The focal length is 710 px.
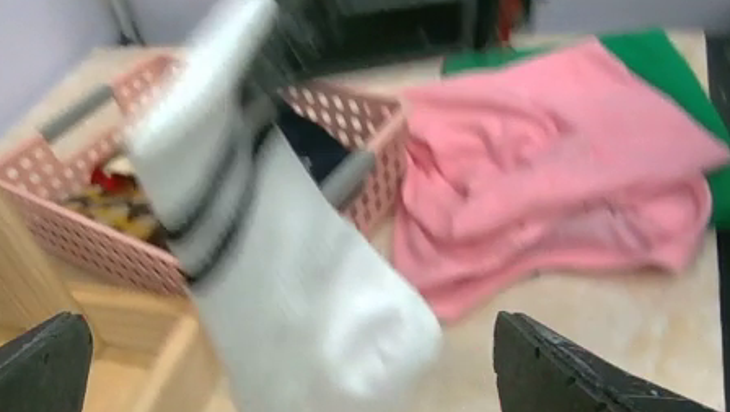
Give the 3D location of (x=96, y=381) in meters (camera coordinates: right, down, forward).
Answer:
(-0.183, 0.120, 0.458)

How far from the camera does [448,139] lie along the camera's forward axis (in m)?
0.551

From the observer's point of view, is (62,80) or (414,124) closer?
(414,124)

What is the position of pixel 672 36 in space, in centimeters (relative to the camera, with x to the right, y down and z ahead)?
(28.2, -15.6, 69.4)

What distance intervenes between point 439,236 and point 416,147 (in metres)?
0.099

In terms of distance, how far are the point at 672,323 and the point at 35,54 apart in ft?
2.435

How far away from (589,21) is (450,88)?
0.914ft

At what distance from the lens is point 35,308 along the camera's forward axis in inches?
17.46

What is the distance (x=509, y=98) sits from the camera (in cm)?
56.1

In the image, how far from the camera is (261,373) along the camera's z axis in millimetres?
233

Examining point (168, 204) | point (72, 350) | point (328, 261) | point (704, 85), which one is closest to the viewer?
point (72, 350)

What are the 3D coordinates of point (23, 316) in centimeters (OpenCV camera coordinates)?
(-23.3, 7.5, 45.4)

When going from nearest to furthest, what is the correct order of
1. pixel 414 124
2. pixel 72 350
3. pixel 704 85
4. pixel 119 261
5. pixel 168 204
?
pixel 72 350
pixel 168 204
pixel 119 261
pixel 414 124
pixel 704 85

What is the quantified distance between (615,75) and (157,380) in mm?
422

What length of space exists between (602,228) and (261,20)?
344 millimetres

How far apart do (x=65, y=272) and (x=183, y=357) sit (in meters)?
0.193

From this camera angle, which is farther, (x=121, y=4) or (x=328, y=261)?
(x=121, y=4)

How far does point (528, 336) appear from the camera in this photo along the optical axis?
13.1cm

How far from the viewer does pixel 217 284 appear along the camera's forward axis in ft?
0.651

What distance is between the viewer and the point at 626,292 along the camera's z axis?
0.462m

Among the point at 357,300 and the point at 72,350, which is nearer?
the point at 72,350

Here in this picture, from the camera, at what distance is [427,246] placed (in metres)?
0.493

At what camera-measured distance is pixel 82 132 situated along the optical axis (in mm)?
609
